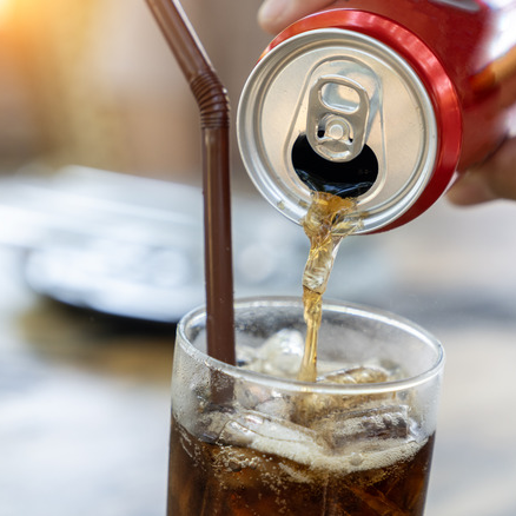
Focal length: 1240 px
**Roughly how much farther back than the ice cube located at (365,427) is the glass rim located at (324,310)? Roughly is fine.**
5 cm

**What distance separates the pouring stream of soda located at (319,265) from the camera? Roughly is fine.**
34 cm

**How far away from the viewer does the can lid sit? Roughly is fine.**
32 cm

**Estimate, in the real 3D scene, the distance from the point at (94,351) to the can lid located at (338,125). Roughly is fine.**
25 cm

**Checking: how far is the can opening from my camera right now? Roughly is fine.**
33 cm

